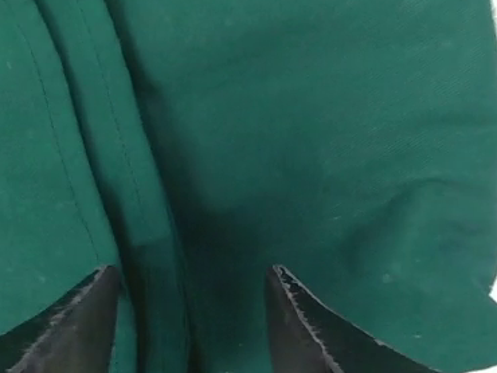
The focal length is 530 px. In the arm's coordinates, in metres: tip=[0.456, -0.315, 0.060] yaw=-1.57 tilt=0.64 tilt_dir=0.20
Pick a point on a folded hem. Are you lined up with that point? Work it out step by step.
Folded hem: pixel (161, 315)
Where the gripper would land if lowered vertically: (201, 252)
Offset right in the picture ≈ -0.010 m
Offset up in the picture ≈ -0.015 m
Picture right, in the arm's axes = (cos(yaw), sin(yaw)) = (cos(-1.57), sin(-1.57)) = (0.001, -1.000)
Picture up, in the arm's axes = (-sin(yaw), cos(yaw)) = (1.000, 0.001)
Move = offset right × picture right + offset up × picture up = -0.010 × (0.001, -1.000) + (-0.015) × (1.000, 0.001) = (-0.015, 0.010) m
Goal = tip + move = (0.456, -0.315) + (-0.015, 0.010) = (0.441, -0.305) m
Distance to move = √((-0.015)² + 0.010²) = 0.018 m
Lined up (within 0.02 m)? 0.018 < 0.02, so yes
